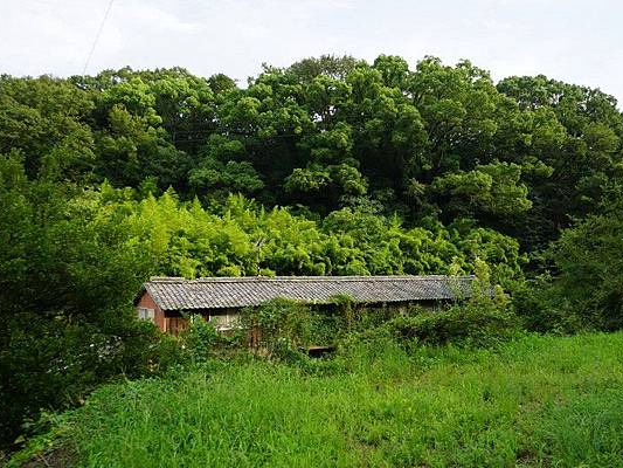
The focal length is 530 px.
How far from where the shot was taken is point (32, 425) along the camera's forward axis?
190 inches

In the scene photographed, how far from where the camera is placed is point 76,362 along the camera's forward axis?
18.8 ft

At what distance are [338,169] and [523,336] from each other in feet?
54.8

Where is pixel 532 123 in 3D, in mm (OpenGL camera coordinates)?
(11943, 5974, -28788)

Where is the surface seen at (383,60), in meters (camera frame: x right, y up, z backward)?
(4.09, 9.80, -29.96)

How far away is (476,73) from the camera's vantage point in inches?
1145

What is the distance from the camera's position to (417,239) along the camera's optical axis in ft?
82.9

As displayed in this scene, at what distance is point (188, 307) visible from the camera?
14117 millimetres

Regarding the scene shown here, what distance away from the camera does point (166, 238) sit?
17.8 meters

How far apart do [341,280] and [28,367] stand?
13989 millimetres

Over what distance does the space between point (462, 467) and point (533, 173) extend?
92.2 feet

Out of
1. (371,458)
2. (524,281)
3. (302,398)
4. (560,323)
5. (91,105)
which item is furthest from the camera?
(91,105)

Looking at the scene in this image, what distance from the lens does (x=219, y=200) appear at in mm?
24949

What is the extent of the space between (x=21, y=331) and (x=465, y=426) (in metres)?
4.42

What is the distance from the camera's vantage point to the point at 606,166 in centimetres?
2816

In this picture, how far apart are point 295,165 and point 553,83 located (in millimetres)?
16963

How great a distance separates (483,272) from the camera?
62.5ft

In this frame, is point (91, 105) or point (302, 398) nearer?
point (302, 398)

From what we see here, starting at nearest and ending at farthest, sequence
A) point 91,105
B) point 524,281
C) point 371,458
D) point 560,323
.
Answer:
point 371,458 → point 560,323 → point 524,281 → point 91,105

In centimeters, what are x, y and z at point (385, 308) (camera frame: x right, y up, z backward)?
(243, -245, -1750)

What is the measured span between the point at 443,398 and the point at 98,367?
3.90m

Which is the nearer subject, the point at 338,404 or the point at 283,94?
the point at 338,404

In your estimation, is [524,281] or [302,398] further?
[524,281]
